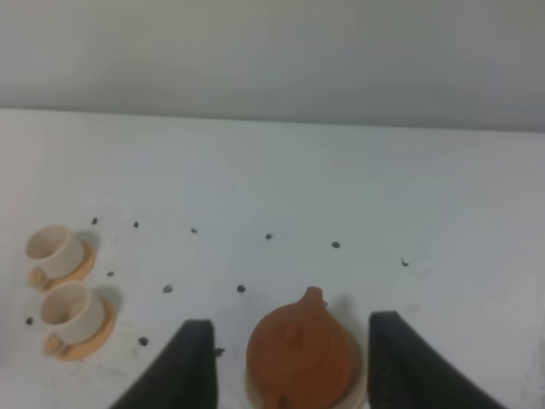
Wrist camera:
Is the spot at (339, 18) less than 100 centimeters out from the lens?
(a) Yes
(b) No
a

